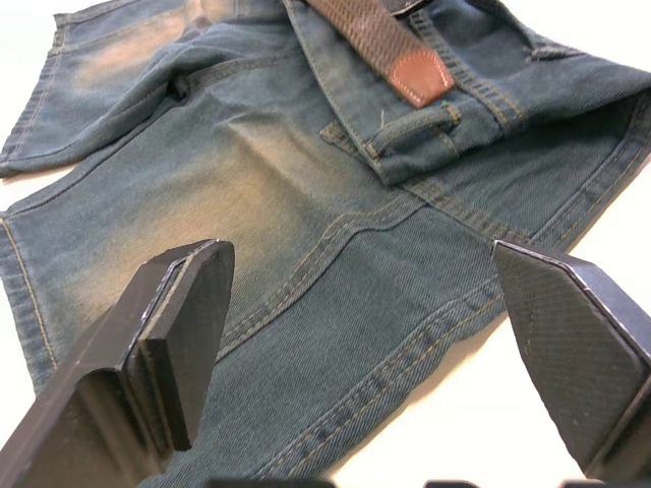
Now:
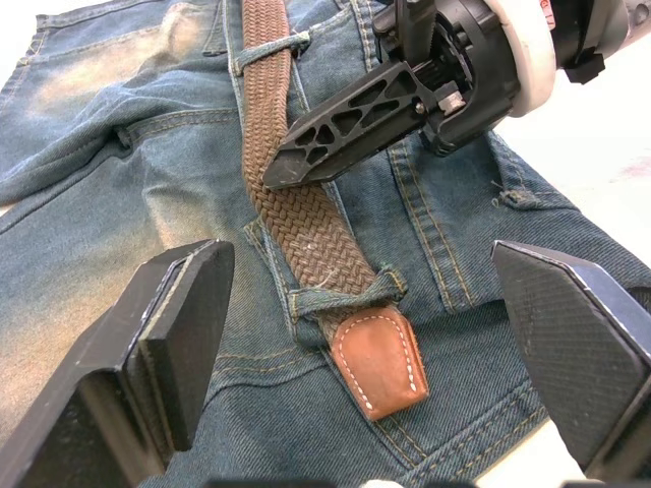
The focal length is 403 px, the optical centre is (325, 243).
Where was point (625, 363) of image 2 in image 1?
on the gripper
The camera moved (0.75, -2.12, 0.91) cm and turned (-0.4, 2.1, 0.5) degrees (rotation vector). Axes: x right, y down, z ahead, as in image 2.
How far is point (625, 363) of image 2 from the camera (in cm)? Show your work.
In image 1: it moves with the camera, so can't triangulate
Depth ≈ 5.9 cm
